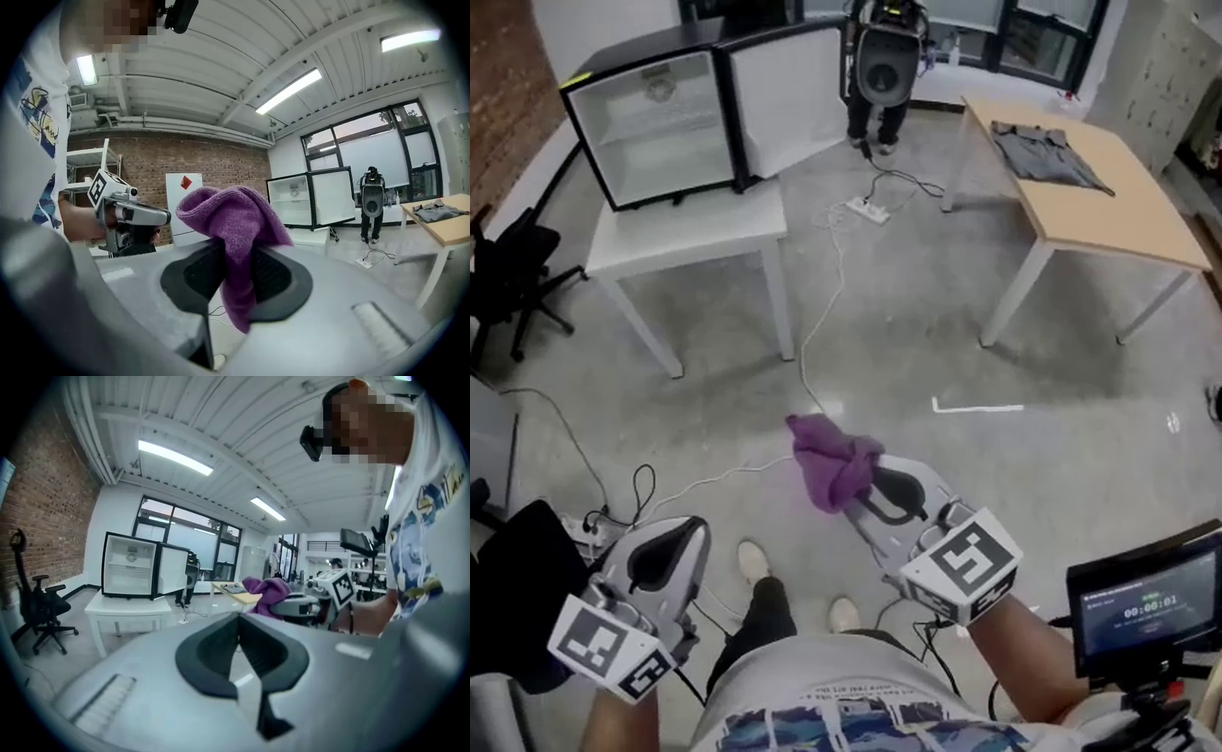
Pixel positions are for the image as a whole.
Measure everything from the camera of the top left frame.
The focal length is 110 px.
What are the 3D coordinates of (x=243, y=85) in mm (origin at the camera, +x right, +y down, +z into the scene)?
(82, -1539, 1346)

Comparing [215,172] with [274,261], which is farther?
[215,172]

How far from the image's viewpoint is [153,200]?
1567 millimetres

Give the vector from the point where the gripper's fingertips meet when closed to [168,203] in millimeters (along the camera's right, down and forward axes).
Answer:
(-850, 165, 1120)

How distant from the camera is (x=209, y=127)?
1.880 meters

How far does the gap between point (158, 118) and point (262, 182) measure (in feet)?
8.942

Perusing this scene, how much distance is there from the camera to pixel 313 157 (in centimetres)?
243.0

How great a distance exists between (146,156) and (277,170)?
10.307 ft

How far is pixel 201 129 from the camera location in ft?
6.200

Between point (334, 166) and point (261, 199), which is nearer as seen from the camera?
point (261, 199)

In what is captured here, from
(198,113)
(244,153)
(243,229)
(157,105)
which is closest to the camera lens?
(243,229)

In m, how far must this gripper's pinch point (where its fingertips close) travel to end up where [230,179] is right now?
2.385

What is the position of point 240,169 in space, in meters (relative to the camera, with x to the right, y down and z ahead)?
(0.061, -0.412, 2.665)

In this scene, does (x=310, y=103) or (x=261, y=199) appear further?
(x=310, y=103)

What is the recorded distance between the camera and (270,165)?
10.875 feet

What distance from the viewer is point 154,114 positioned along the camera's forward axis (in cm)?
153.8

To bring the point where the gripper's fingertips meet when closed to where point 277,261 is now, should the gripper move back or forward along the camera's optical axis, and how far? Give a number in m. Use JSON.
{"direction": "back", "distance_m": 0.041}

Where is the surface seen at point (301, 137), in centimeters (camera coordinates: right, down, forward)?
(169.7, -128.4, 255.4)

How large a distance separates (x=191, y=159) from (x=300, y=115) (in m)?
2.581

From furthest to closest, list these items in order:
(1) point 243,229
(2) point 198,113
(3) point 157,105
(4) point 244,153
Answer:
1. (4) point 244,153
2. (2) point 198,113
3. (3) point 157,105
4. (1) point 243,229

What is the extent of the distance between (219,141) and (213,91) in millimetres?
1119

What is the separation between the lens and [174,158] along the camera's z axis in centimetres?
182.9

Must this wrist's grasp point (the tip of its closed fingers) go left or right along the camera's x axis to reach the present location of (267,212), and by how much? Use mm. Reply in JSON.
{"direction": "right", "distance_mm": 34}

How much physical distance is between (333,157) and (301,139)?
922mm

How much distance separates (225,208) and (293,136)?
10.555 feet

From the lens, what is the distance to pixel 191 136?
203.6 centimetres

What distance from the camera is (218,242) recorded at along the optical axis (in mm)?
92
